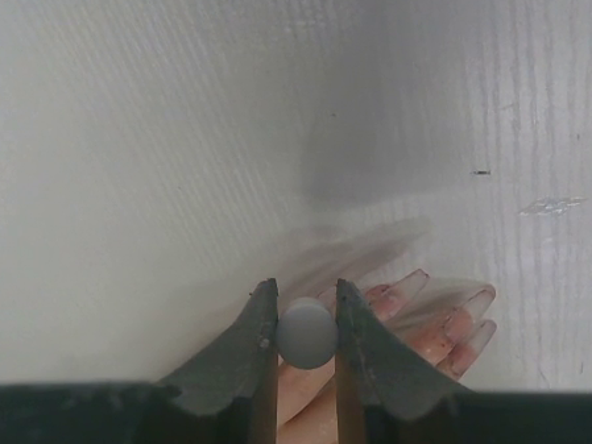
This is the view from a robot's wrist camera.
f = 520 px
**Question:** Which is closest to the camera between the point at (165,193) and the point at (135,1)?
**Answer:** the point at (135,1)

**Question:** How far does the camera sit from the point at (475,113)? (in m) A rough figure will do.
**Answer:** 0.14 metres

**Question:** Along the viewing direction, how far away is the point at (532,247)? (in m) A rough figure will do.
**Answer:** 0.16 metres

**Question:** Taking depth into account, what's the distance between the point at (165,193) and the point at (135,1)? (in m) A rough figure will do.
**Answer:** 0.06 metres

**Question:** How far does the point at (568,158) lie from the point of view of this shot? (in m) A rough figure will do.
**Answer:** 0.14 metres

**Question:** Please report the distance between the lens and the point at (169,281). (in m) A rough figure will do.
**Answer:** 0.21 metres

